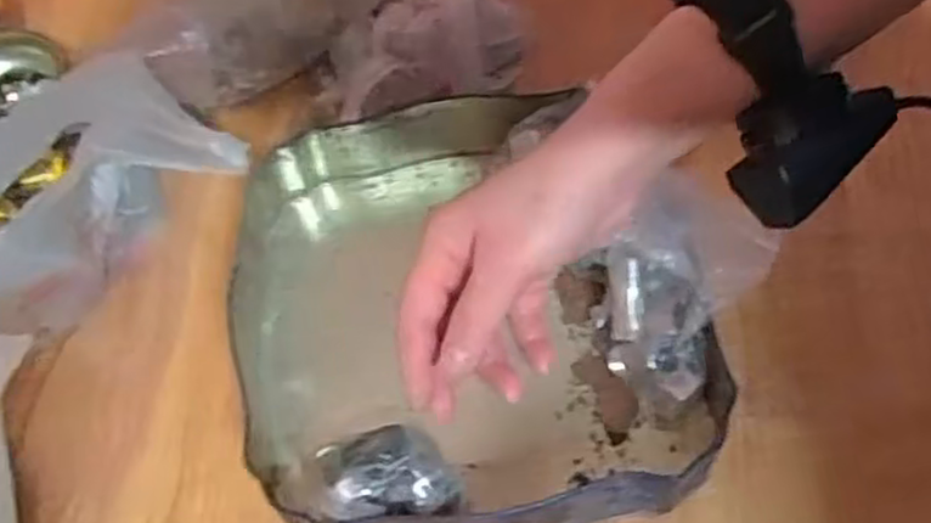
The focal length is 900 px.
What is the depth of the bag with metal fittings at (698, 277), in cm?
47.4
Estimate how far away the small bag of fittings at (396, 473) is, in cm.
45.7
